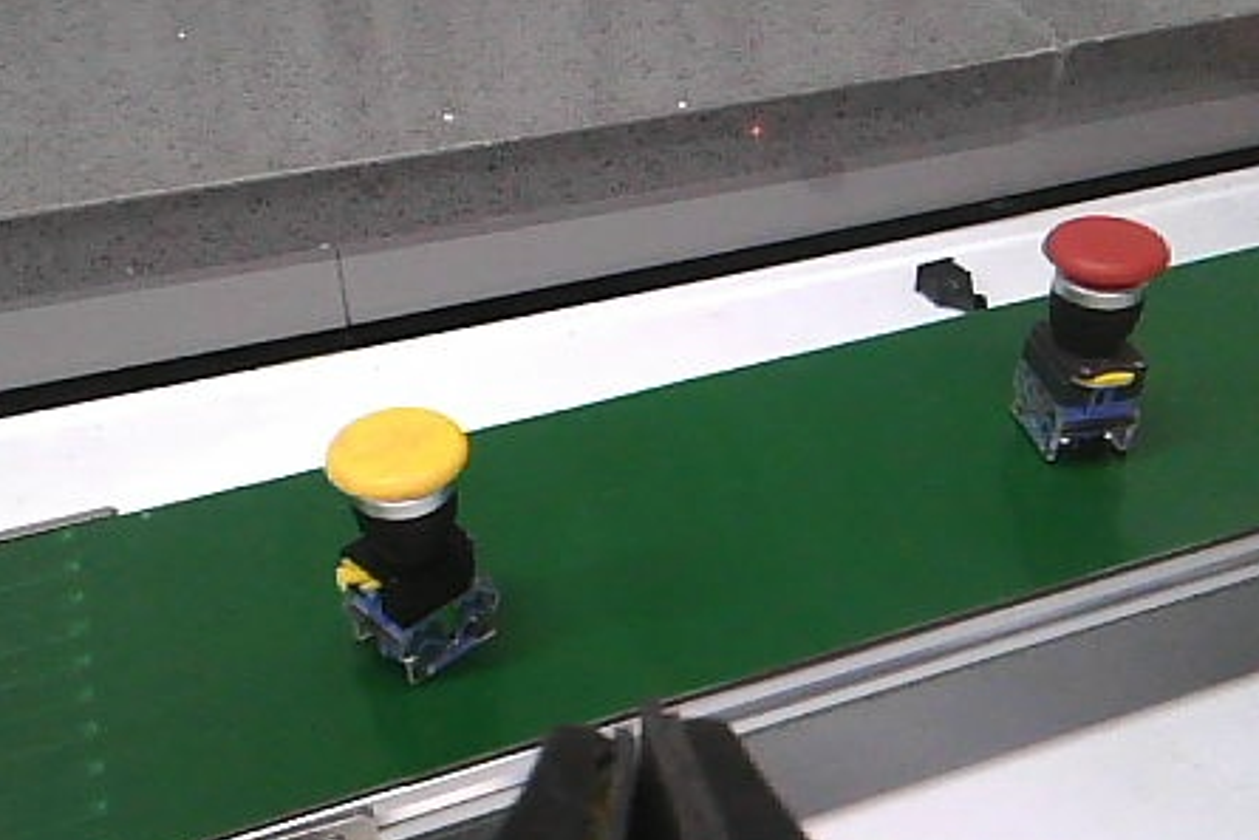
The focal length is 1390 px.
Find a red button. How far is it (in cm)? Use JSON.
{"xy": [1101, 250], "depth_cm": 43.9}
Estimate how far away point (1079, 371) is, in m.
0.45
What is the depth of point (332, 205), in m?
0.63
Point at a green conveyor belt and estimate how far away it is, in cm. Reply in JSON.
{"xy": [103, 694], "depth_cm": 40.2}
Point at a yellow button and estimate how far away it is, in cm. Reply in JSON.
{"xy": [391, 453], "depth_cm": 37.3}
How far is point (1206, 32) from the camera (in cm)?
72.6
